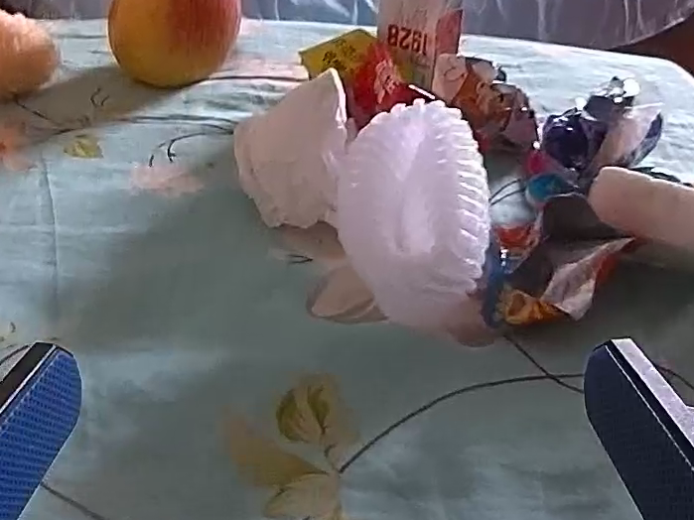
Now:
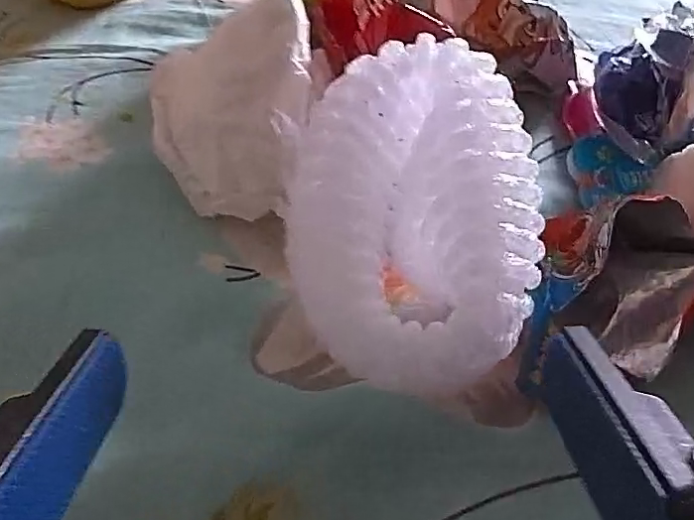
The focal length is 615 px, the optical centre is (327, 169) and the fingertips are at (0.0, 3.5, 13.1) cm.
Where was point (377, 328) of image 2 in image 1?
[392, 285]
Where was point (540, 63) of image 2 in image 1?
[509, 127]
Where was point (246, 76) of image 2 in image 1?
[304, 131]
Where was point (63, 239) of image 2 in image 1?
[173, 239]
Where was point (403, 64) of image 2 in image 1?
[405, 117]
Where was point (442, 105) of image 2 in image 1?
[427, 141]
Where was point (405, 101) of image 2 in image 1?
[406, 140]
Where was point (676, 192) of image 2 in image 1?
[588, 196]
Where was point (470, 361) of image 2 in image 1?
[450, 306]
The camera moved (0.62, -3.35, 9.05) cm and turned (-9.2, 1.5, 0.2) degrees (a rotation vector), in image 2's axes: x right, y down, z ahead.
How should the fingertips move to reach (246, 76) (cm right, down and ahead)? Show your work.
Match in image 1: (304, 131)
Lens distortion: small
Without the rotation = (304, 131) rotated by (9.2, -1.5, -0.2) degrees = (287, 30)
Disparity in y = 30 - 76 = -46 px
Pixels from centre = 30 - 169 = -139 px
Depth = (focal length * move down - pixels from centre * move ahead) / disparity = (615 * (-3.35) - (-139) * 9.05) / (-46) = (-2060.25 - (-1257.95)) / (-46) = -802.3 / (-46) = 17.4 cm
Right of the camera = (x - centre x) * depth / focal length = (246 - 327) * 17.4 / 615 = -2.3 cm
Down from the camera = (y - centre y) * depth / focal length = (76 - 169) * 17.4 / 615 = -2.6 cm
From the fingertips = (right, down, depth) - fingertips = (-2.3, -2.6, 17.4) - (0.0, 3.5, 13.1) = (-2.3, -6.1, 4.3) cm
Between the fingers? no
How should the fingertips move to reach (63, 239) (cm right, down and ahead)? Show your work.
Match in image 1: (173, 239)
Lens distortion: significant, but it mostly cancels in the depth
Without the rotation = (173, 239) rotated by (9.2, -1.5, -0.2) degrees = (157, 141)
Disparity in y = 141 - 239 = -98 px
Pixels from centre = 141 - 169 = -28 px
Depth = (focal length * move down - pixels from centre * move ahead) / disparity = (615 * (-3.35) - (-28) * 9.05) / (-98) = (-2060.25 - (-253.4)) / (-98) = -1806.85 / (-98) = 18.4 cm
Right of the camera ≈ -8.6 cm
Down from the camera ≈ 2.3 cm
From the fingertips = (right, down, depth) - fingertips = (-8.6, 2.3, 18.4) - (0.0, 3.5, 13.1) = (-8.6, -1.2, 5.3) cm
Between the fingers? no
